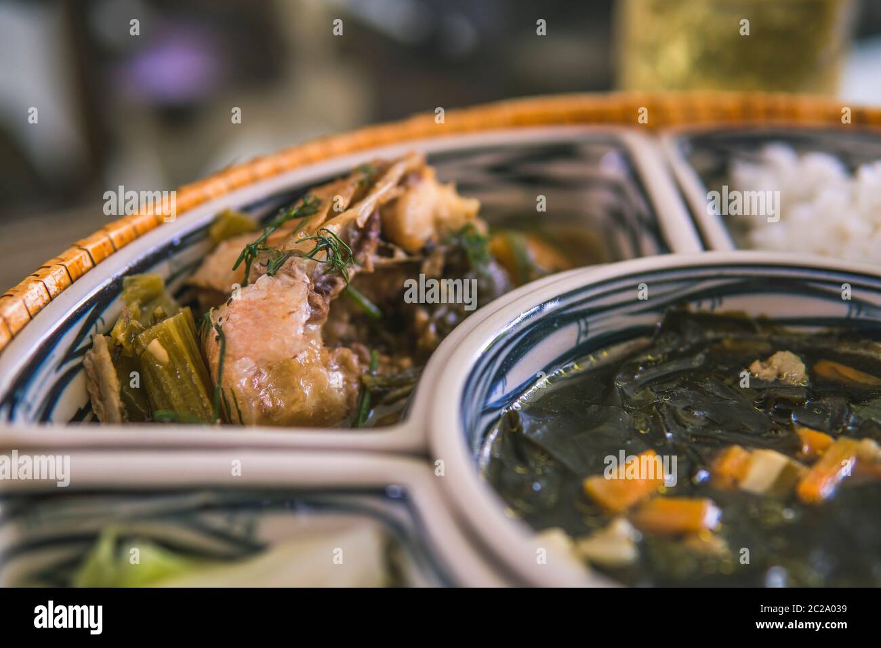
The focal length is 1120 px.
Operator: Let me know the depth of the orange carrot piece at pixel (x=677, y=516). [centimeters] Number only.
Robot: 23.6
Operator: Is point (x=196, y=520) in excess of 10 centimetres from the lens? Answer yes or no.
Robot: Yes
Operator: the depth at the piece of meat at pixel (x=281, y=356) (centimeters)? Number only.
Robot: 27.8
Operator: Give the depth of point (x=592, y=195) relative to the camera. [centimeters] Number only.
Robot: 38.7
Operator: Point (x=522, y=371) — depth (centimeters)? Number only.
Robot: 27.9
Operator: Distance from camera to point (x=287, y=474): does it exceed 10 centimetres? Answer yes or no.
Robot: Yes
